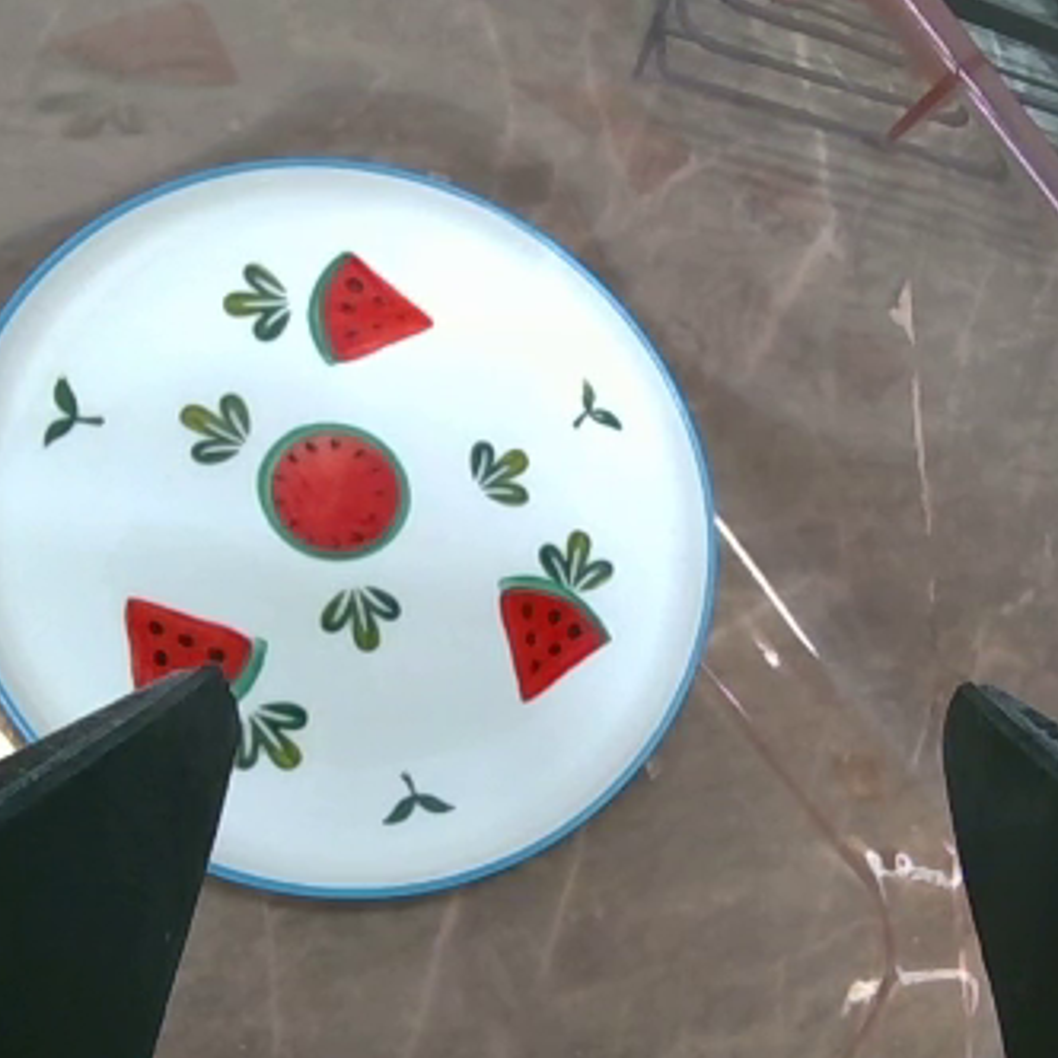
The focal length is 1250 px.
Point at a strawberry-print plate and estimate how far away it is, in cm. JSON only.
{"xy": [307, 431], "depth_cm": 34.9}
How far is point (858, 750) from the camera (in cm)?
40.4
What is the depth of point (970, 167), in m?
0.494
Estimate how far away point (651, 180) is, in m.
0.432
